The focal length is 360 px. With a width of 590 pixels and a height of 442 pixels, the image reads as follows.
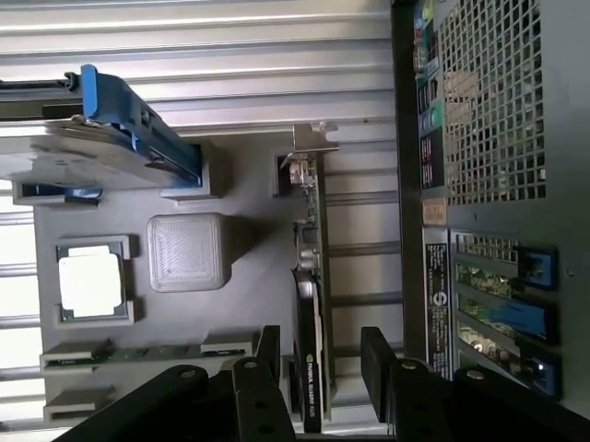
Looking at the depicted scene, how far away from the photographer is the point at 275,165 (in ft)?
0.750

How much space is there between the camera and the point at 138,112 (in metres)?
0.138

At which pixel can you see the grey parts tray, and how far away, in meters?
[248,304], 0.270 meters

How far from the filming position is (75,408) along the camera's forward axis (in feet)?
0.808

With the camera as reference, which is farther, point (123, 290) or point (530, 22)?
point (123, 290)

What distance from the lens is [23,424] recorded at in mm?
278

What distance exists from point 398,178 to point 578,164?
0.148 meters

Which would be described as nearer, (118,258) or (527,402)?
(527,402)

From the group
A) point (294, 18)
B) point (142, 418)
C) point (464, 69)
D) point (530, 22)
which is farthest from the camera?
point (294, 18)

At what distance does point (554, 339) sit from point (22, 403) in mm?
352

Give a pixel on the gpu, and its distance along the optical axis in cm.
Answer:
(310,266), 20.4 cm

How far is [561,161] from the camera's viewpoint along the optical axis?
127 mm

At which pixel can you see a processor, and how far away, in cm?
(91, 284), 25.3 cm

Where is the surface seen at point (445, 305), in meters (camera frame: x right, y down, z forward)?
(0.110, 0.058, 0.263)

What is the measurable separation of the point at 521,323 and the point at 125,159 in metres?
0.188

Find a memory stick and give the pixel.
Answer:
(137, 353)

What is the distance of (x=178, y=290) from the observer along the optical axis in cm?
13.3

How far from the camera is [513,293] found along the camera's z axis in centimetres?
15.6

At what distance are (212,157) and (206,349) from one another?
13.0 cm

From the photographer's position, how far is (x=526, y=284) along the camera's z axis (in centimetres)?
14.5

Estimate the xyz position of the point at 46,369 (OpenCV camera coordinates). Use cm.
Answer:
(-16.8, 9.8, 24.3)
